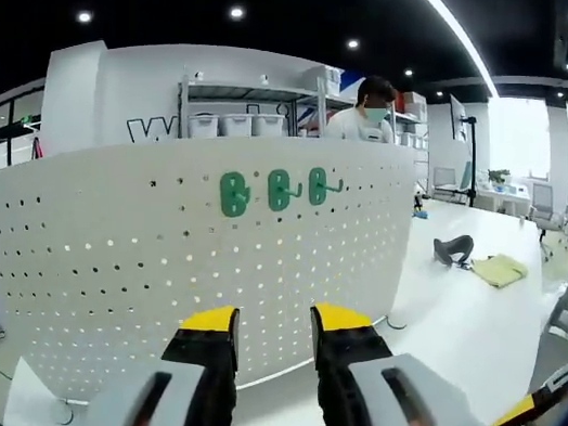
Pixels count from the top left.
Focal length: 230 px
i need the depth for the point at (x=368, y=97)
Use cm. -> 125.6 centimetres
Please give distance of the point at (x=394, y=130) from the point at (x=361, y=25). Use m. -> 1.686 metres
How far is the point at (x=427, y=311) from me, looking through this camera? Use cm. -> 44.3 centimetres
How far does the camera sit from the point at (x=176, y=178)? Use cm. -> 19.1 centimetres
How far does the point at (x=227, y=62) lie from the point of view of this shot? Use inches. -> 91.4 inches
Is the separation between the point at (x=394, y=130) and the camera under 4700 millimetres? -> Yep
